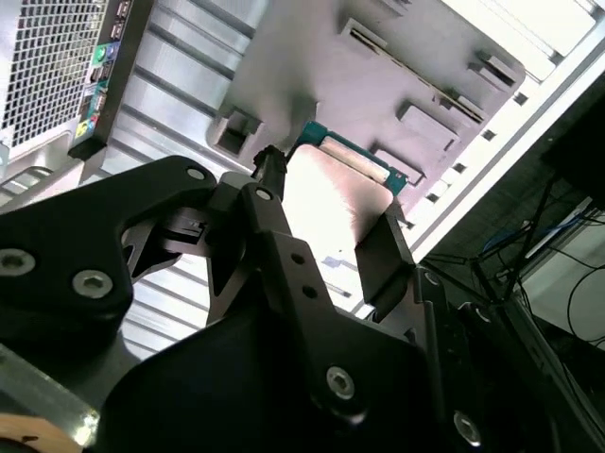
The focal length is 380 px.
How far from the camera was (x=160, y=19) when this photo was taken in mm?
314

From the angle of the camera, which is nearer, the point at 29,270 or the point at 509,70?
the point at 29,270

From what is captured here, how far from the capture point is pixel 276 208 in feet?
0.360

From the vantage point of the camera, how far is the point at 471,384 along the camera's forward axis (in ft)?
0.262

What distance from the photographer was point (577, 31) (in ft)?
1.001

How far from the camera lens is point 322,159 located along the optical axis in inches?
5.53

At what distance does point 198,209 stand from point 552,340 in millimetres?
1895

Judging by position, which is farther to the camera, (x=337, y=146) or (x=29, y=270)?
(x=337, y=146)

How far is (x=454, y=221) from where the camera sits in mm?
404

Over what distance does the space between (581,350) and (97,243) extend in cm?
201.4

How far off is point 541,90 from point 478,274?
3.392 ft

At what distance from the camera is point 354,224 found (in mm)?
155

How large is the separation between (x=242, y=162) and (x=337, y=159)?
0.243 metres

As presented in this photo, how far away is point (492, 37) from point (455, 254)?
123.7 cm

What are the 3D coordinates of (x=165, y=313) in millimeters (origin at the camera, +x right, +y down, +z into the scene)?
(-178, 119, 492)

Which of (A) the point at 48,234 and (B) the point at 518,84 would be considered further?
(B) the point at 518,84

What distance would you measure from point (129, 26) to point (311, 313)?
32.1 centimetres

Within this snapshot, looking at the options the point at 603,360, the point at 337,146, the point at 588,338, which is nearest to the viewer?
the point at 337,146

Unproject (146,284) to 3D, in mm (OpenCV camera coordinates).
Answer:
(-193, 76, 467)

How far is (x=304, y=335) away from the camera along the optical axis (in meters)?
0.070

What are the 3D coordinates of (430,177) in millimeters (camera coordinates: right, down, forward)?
(128, -45, 370)

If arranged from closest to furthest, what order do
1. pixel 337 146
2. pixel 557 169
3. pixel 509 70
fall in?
pixel 337 146 < pixel 509 70 < pixel 557 169

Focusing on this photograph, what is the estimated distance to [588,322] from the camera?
4.629 ft
